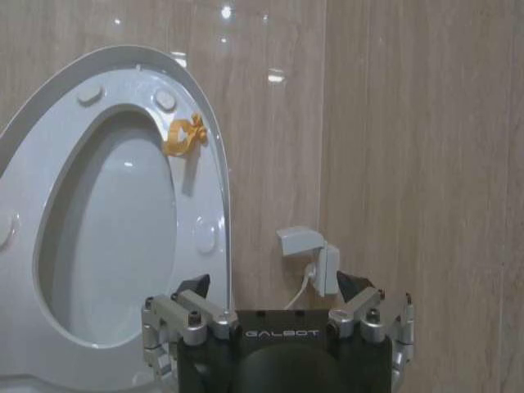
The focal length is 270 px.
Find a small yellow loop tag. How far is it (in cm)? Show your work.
Position in the image: (175, 147)
Endpoints: (163, 143), (204, 127)
Apparent span = √((204 − 163)² + (143 − 127)²) = 44 px
Actual span ≈ 7.1 cm
Distance = focal length × actual span / apparent span = 270 × 7.1 / 44 = 43.6 cm
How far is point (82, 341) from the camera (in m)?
0.36
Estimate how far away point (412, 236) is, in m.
0.47
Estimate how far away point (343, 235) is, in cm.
73.3
